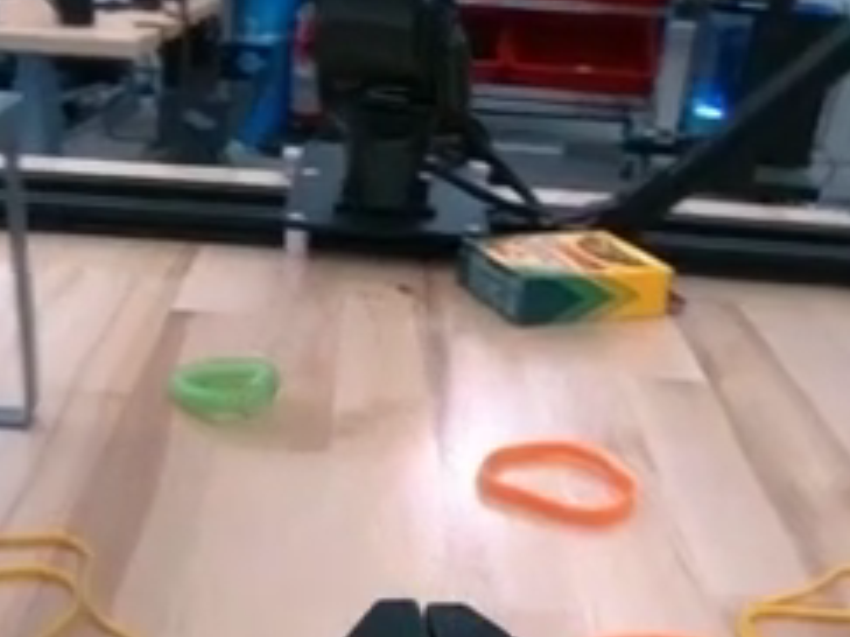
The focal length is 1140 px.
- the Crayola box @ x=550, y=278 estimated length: 0.114 m
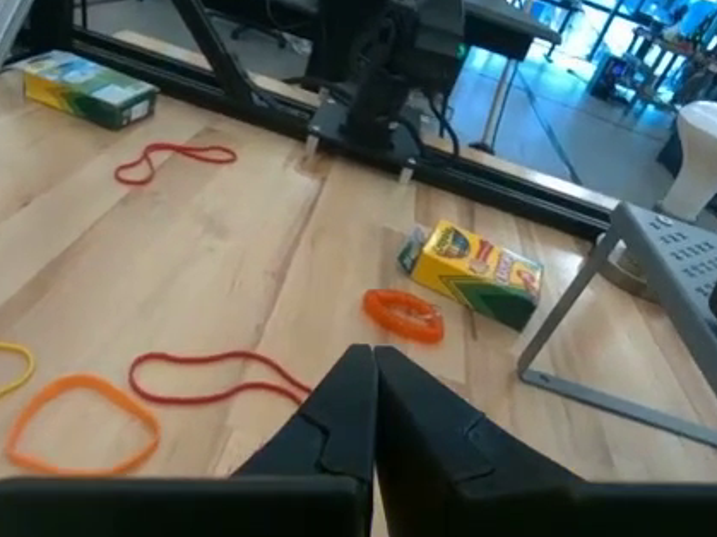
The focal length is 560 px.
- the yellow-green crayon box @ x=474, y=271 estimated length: 0.114 m
